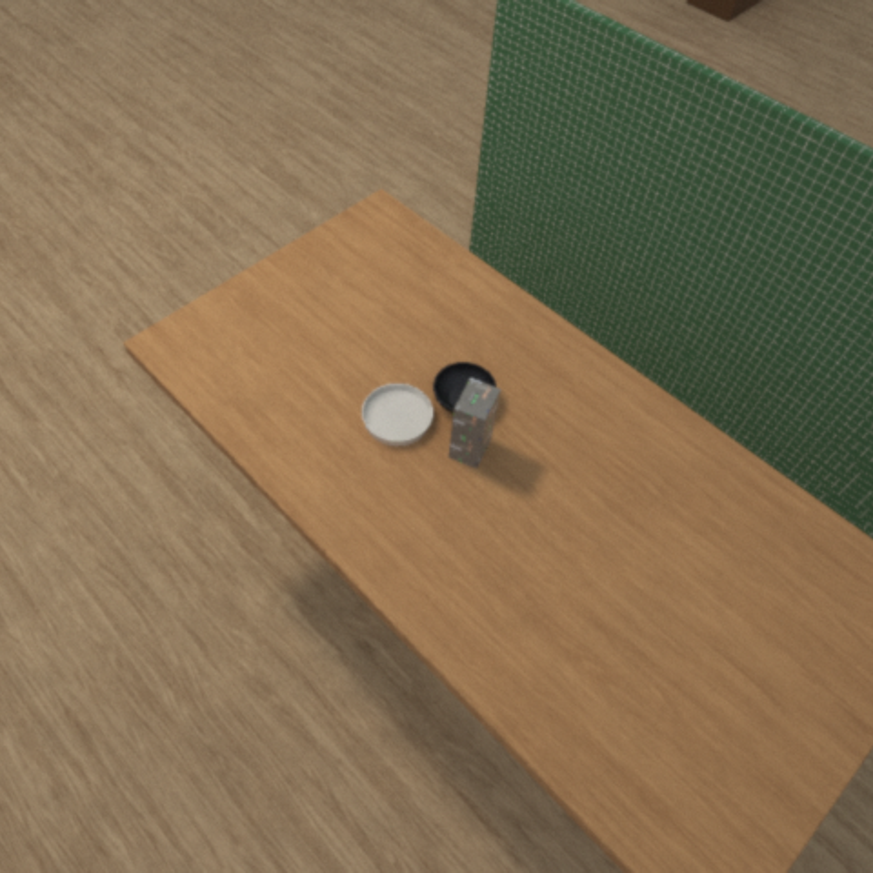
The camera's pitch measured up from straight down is 34°.
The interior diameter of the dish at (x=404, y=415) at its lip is 9.8 centimeters.
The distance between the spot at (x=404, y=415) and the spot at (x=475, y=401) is 15.5 centimeters.
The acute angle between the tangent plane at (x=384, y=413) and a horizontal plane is 0°.
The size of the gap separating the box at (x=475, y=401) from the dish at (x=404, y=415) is 4.2 centimeters.
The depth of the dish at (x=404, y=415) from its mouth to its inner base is 1.2 centimeters.
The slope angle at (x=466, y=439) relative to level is 90°.
